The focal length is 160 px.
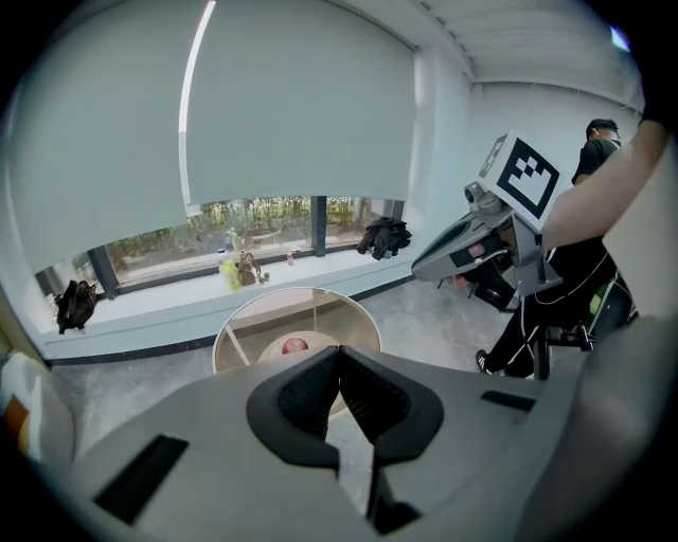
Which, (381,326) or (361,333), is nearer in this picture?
(361,333)

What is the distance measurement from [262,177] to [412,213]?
5.321 ft

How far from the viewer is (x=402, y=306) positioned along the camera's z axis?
5.408 ft

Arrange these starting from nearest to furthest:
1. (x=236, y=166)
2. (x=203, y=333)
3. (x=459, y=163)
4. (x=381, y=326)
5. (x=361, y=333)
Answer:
(x=361, y=333) → (x=236, y=166) → (x=203, y=333) → (x=381, y=326) → (x=459, y=163)

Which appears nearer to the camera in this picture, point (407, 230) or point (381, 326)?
point (381, 326)

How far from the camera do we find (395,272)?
1.83 metres

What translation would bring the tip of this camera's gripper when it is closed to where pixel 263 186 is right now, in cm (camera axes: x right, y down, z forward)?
(-53.4, -62.7, 86.0)

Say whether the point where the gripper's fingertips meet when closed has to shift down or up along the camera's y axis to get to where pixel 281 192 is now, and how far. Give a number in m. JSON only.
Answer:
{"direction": "up", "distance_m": 0.615}

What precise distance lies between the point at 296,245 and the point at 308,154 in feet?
2.68

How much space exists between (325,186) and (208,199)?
860 mm

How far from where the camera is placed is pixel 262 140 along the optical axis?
2.695 ft

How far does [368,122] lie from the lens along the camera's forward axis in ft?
3.59

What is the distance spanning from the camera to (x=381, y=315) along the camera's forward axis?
1505mm

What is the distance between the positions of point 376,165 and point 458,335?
1813 millimetres

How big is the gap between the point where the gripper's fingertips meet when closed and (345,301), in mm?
749

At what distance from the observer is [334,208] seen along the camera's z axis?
1535mm

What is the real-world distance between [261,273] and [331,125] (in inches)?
50.35

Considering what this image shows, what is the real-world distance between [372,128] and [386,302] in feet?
5.67

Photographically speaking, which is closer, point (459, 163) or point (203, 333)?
point (203, 333)

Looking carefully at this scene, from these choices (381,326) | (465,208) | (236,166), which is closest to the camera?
(236,166)

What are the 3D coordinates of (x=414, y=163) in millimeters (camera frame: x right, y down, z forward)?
(852, -1212, 1526)

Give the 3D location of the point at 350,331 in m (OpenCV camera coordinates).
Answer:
(0.053, 0.315, 0.777)

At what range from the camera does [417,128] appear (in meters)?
1.33

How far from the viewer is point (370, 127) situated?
1.13 m

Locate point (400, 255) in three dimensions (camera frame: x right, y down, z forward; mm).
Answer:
(690, -161, 1732)

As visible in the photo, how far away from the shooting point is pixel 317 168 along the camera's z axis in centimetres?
110.1

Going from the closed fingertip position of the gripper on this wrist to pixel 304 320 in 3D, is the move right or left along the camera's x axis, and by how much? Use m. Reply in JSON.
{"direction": "left", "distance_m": 0.226}
